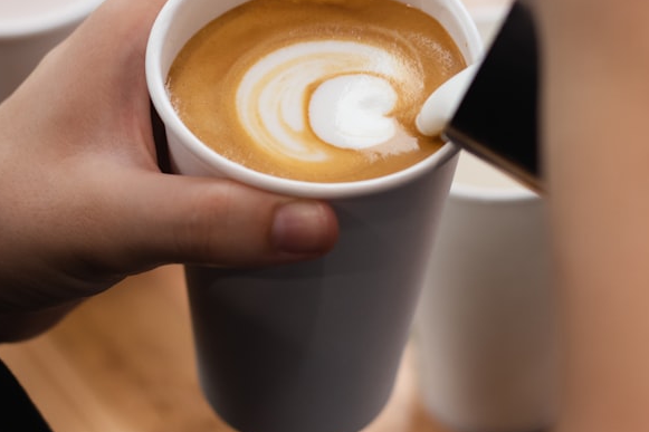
The white cup rim located at [283, 182] and point [244, 301] sit about 2.2 in from each other.
Point [86, 205] and point [352, 24] sit about 3.6 in from each other.
The distance from the camera to point [86, 205] is 18.9 in.
The estimated depth of the white cup rim located at [283, 182] from the camera is 17.1 in.
